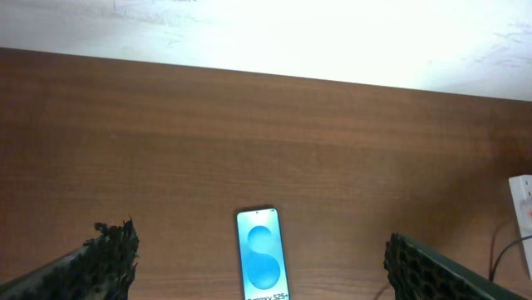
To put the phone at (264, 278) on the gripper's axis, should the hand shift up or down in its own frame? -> down
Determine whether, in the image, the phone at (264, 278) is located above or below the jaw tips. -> below
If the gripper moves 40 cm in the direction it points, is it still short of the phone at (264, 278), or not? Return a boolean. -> false
